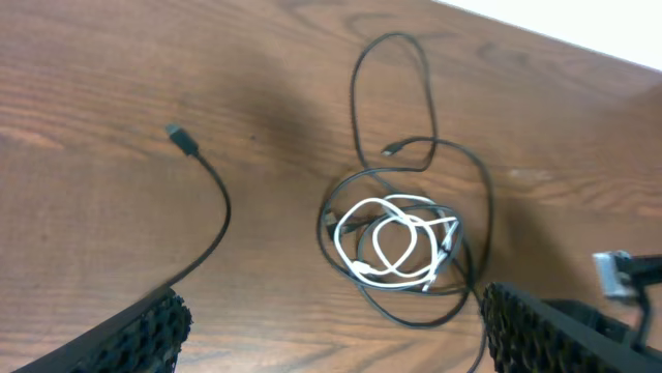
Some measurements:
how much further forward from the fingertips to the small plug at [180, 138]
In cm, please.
26.8 centimetres
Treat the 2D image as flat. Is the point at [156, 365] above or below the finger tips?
below
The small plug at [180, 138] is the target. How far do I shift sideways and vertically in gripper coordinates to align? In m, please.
0.162 metres left and 0.037 metres down
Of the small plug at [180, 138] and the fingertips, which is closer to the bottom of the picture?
the fingertips
